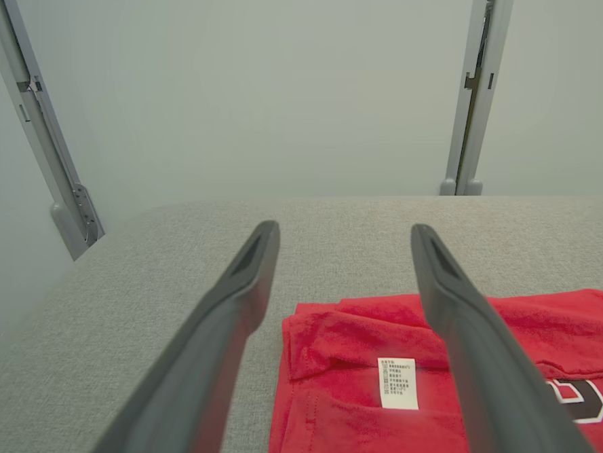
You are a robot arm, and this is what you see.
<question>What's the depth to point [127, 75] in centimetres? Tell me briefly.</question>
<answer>About 78.5 cm.</answer>
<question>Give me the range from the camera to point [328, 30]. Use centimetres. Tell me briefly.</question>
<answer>Estimated at 70.0 cm.</answer>
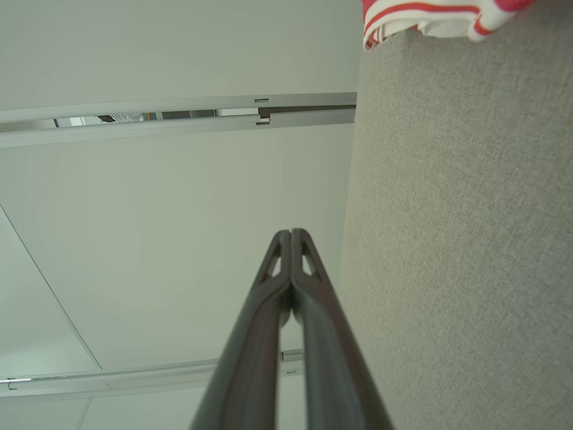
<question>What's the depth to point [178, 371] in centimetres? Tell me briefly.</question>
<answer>About 111.3 cm.</answer>
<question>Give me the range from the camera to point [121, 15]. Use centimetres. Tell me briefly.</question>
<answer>Estimated at 59.1 cm.</answer>
